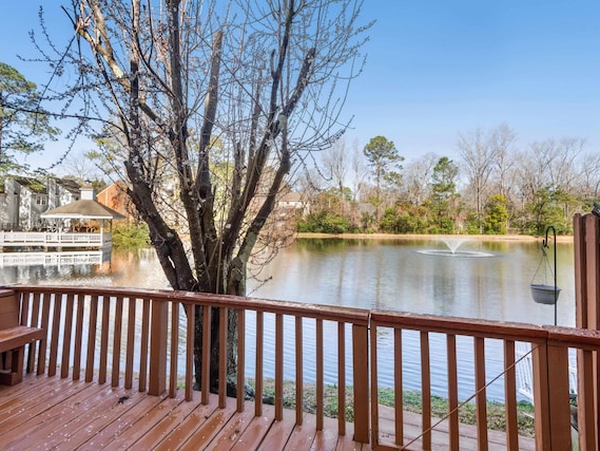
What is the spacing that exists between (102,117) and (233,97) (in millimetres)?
1049

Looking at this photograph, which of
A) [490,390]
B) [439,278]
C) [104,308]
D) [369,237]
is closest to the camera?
[104,308]

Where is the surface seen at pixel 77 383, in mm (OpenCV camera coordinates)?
(-1589, 1129, 2074)

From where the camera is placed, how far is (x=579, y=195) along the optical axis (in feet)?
24.1

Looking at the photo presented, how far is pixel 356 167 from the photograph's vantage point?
38.1 ft

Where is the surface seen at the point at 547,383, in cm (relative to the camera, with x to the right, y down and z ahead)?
(100, 64, 118)

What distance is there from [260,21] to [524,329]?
261cm

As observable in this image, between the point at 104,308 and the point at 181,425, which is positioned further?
the point at 104,308

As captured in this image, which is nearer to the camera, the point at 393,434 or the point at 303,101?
the point at 393,434

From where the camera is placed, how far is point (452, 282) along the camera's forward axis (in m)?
8.12

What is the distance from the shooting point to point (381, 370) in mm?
3770

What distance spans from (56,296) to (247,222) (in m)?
1.59

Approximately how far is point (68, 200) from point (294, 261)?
11050mm

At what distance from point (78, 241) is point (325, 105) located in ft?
41.5

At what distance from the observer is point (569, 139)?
1000 centimetres

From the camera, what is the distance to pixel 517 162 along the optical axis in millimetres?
11490

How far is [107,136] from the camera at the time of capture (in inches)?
91.4

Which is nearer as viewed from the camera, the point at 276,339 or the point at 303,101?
the point at 276,339

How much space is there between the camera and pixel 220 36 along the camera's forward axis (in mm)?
2385

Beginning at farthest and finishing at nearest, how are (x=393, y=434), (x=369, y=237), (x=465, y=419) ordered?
1. (x=369, y=237)
2. (x=465, y=419)
3. (x=393, y=434)

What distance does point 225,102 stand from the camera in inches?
99.3

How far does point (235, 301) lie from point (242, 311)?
0.09 meters

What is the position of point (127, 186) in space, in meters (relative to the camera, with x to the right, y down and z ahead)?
(-1.47, -0.33, 2.47)
